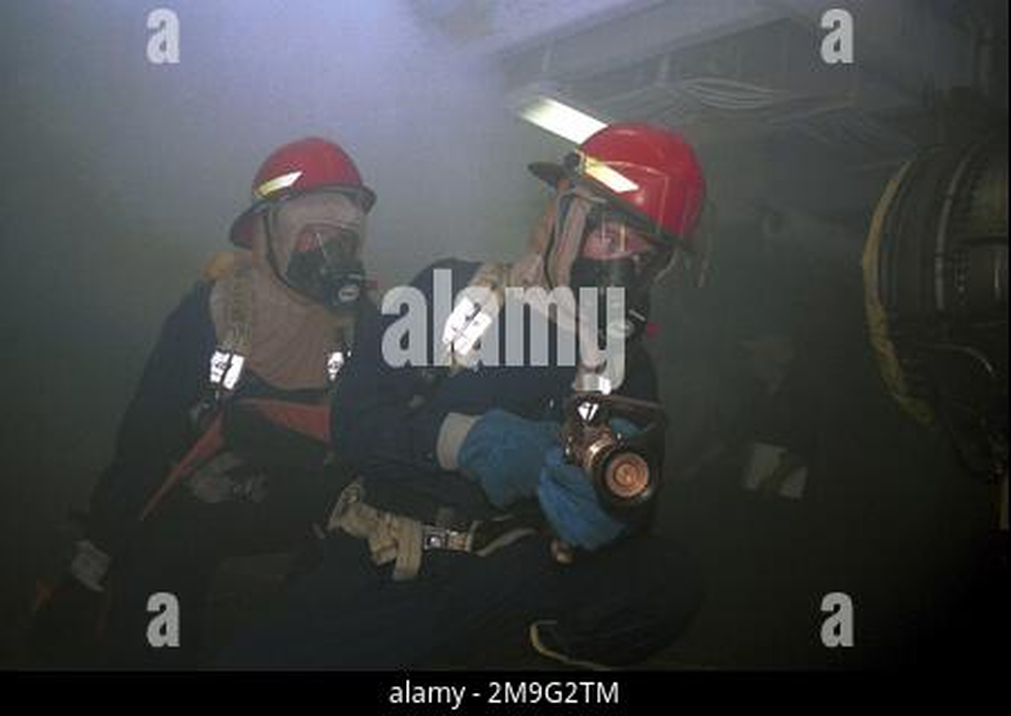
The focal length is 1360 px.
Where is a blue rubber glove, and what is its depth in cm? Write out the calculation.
Position in the image: (506, 454)
Edges: (477, 481), (556, 423)
Size in pixels = sqrt((556 - 477)**2 + (481 - 423)**2) = 98 px
Real size ~ 16.7 cm
Distance = focal length * real size / size in pixels = 1360 * 16.7 / 98 = 231.8 cm
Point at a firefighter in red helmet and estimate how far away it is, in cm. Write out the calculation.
Position in the image: (511, 447)
Edges: (403, 667), (672, 133)
Size in pixels = sqrt((672 - 403)**2 + (667 - 133)**2) = 598 px
Real size ~ 107.1 cm
Distance = focal length * real size / size in pixels = 1360 * 107.1 / 598 = 243.6 cm
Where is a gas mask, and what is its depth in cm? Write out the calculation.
Position in the image: (616, 270)
Edges: (603, 203), (630, 340)
Size in pixels = sqrt((630 - 603)**2 + (340 - 203)**2) = 140 px
Real size ~ 25.3 cm
Distance = focal length * real size / size in pixels = 1360 * 25.3 / 140 = 245.8 cm
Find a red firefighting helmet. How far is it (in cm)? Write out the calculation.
Position in the image: (639, 176)
Edges: (531, 164), (704, 203)
Size in pixels = sqrt((704 - 531)**2 + (203 - 164)**2) = 177 px
Real size ~ 32.3 cm
Distance = focal length * real size / size in pixels = 1360 * 32.3 / 177 = 248.2 cm
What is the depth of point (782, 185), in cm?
322.4
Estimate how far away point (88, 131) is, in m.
3.251
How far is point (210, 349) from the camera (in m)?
2.888
